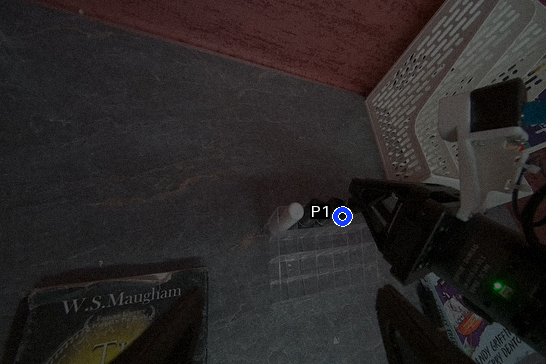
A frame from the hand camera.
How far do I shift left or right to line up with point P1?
Should be 0.064 m right.
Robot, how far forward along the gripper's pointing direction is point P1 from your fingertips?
About 0.142 m along the axis.
